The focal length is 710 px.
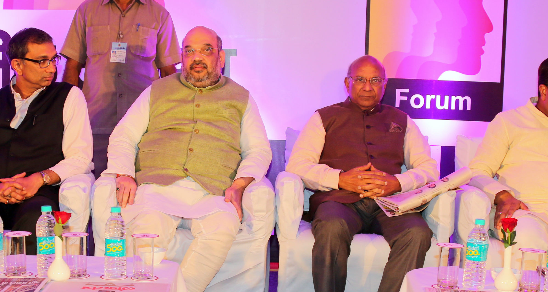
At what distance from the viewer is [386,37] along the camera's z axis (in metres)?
4.54

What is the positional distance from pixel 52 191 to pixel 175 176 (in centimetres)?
57

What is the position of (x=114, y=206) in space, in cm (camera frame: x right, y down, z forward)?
(-53, 20, 235)

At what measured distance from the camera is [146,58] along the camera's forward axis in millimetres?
4164

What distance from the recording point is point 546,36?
15.1 feet

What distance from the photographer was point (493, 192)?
330cm

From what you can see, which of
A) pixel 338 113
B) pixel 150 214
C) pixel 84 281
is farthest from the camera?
pixel 338 113

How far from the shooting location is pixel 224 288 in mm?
3057

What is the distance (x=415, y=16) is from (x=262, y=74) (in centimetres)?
102

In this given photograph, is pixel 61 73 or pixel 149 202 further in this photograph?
pixel 61 73

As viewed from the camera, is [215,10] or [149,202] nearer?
[149,202]

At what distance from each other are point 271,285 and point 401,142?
1180mm

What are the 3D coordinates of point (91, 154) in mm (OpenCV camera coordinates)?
(-862, 39, 3355)

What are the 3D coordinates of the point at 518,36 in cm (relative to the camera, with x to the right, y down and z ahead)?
(155, -69, 459)

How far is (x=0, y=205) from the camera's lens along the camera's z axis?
3131mm

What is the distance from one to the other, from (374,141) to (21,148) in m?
1.68

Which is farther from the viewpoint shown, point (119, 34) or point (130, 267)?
point (119, 34)

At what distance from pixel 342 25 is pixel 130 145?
1764mm

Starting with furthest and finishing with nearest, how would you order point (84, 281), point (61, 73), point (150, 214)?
point (61, 73), point (150, 214), point (84, 281)

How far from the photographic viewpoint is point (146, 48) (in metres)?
4.15

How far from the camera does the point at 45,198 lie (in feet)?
10.3

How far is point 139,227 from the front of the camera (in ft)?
9.57

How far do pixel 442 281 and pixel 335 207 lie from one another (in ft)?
3.46
